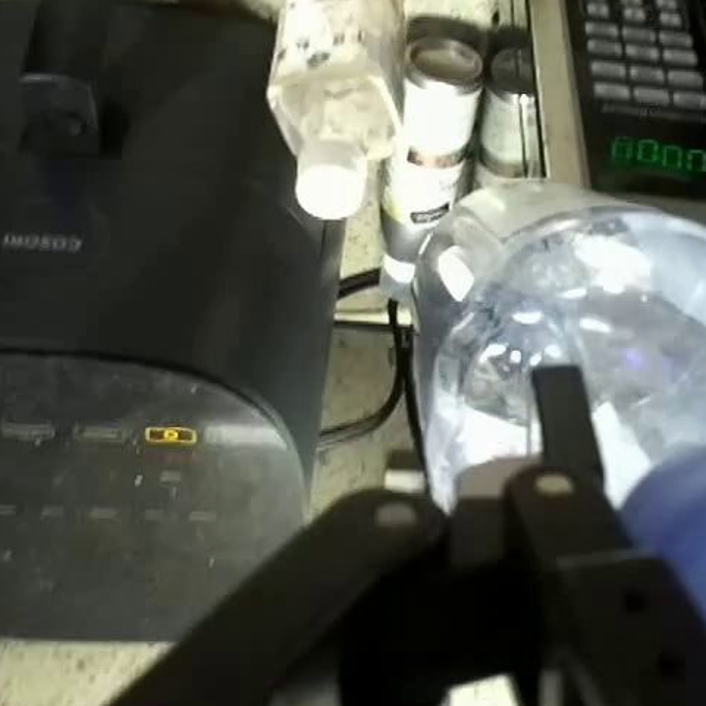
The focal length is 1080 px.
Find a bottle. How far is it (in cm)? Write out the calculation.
Position in the image: (338, 33)
Opposite edges: (274, 62), (400, 66)
Size in the image = sqrt((400 - 274)^2 + (66 - 62)^2) = 126 px
Real size: about 6.2 cm
Depth = focal length * real size / size in the image = 1080 * 6.2 / 126 = 53.1 cm
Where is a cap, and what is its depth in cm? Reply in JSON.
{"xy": [330, 165], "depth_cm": 51.7}
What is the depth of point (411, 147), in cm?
69.1
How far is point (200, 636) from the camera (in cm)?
10.0
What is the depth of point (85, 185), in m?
0.535
